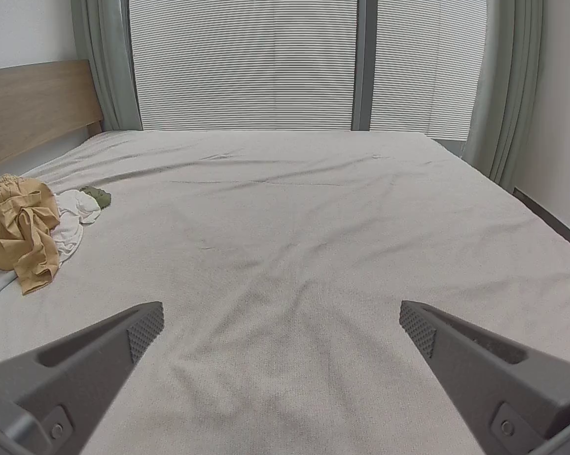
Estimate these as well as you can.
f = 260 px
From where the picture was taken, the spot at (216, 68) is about 126 centimetres away.
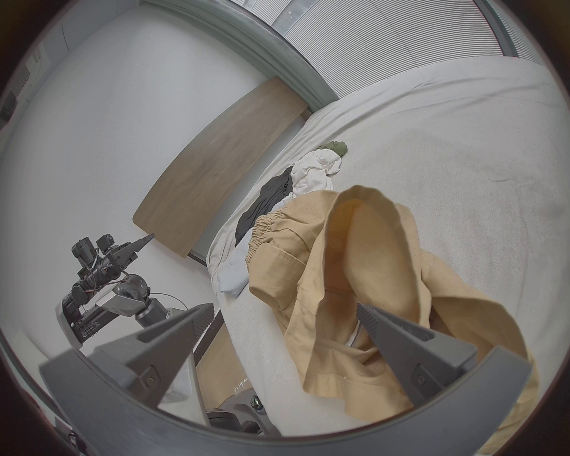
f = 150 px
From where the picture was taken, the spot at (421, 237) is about 16 centimetres away.
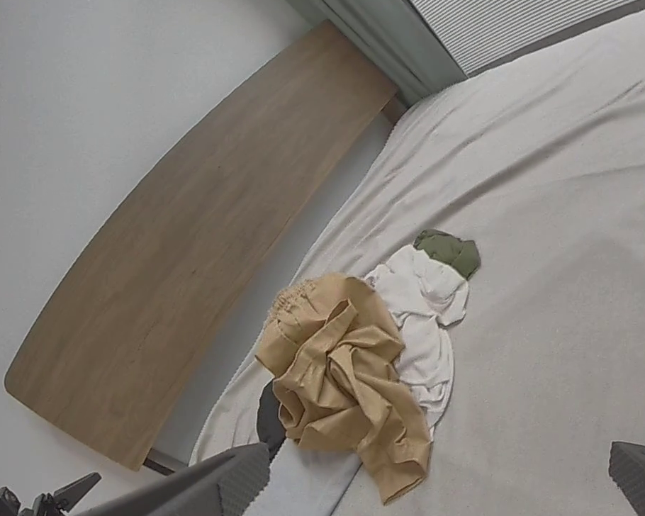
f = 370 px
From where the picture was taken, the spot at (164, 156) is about 99 centimetres away.
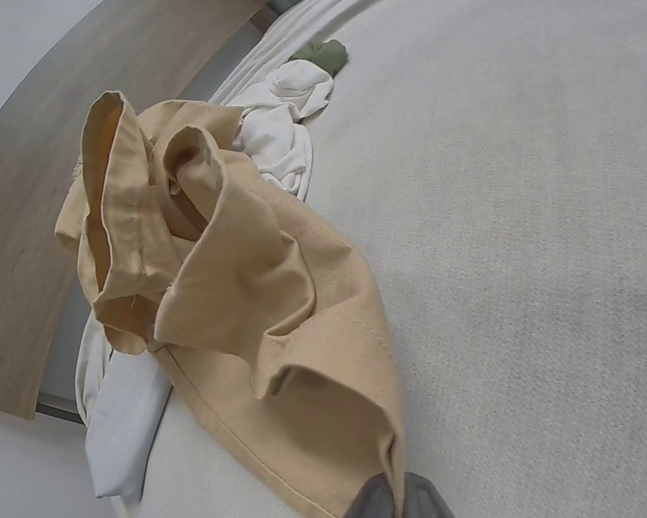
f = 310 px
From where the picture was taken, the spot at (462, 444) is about 9 centimetres away.
